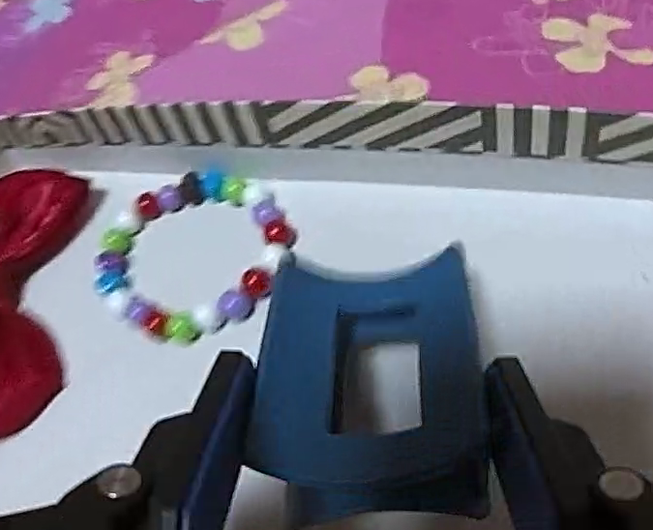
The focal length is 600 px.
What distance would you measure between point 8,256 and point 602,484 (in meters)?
0.208

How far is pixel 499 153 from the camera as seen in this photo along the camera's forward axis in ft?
0.556

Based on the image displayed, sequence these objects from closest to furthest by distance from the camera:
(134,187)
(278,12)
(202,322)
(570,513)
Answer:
1. (570,513)
2. (202,322)
3. (134,187)
4. (278,12)

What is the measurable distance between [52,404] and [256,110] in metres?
0.119

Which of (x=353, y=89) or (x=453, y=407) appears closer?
(x=453, y=407)

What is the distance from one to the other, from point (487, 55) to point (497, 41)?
0.010 meters

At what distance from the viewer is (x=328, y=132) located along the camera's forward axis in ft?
0.595

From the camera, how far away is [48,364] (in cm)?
18.3

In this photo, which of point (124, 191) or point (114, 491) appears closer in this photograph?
point (114, 491)

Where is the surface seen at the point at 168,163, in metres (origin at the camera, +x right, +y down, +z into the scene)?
(-0.059, -0.037, 0.214)

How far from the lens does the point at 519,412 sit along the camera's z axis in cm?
9.8

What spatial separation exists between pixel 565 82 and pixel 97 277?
0.619 feet

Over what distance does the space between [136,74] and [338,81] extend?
0.112 meters

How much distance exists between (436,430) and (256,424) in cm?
3.6

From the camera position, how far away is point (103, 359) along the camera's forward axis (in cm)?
18.5

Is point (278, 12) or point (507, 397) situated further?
point (278, 12)

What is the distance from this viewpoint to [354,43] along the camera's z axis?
23.6cm

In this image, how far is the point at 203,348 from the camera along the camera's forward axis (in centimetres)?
17.9

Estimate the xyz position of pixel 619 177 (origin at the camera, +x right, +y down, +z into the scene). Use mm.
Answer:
(89, -26, 163)

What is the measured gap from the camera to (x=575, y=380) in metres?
0.145

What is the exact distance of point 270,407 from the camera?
11.9 cm

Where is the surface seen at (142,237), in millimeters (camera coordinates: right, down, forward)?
(-67, -9, 207)

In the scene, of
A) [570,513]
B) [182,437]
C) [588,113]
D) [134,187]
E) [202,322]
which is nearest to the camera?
[570,513]
